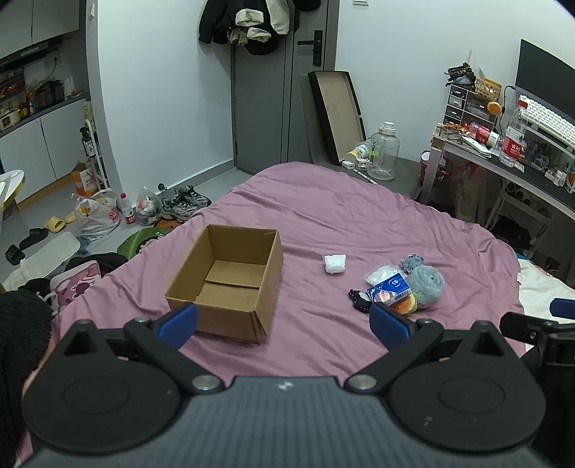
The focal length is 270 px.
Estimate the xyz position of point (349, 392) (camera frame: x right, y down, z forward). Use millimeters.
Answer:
(16, 37, 57)

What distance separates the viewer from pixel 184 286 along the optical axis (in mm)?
445

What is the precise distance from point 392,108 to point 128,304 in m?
1.309

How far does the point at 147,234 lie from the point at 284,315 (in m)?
1.152

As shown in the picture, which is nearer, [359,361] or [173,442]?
[173,442]

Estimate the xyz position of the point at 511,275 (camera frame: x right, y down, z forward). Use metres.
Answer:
(0.602, 0.094, 0.517)

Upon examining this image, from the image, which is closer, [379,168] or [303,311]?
[303,311]

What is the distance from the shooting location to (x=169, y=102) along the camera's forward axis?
131.7 cm

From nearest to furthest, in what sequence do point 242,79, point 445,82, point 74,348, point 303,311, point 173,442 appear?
1. point 173,442
2. point 74,348
3. point 303,311
4. point 445,82
5. point 242,79

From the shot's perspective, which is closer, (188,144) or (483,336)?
(483,336)

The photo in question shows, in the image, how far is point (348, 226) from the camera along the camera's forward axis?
2.242 feet

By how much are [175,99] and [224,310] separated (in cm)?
146.1

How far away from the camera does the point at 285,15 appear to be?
105.4 cm

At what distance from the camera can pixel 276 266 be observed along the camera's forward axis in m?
0.487

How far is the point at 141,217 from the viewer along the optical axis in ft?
4.474

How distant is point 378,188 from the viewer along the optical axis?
827 millimetres

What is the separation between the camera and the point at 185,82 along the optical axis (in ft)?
4.367

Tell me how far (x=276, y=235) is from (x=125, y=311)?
1.123 ft

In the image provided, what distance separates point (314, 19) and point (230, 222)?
121.0cm

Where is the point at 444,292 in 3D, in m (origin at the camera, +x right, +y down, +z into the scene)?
(0.350, 0.115, 0.504)

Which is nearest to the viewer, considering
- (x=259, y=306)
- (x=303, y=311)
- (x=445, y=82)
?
(x=259, y=306)

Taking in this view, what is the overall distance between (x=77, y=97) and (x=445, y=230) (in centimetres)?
275.4

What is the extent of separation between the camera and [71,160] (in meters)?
1.789
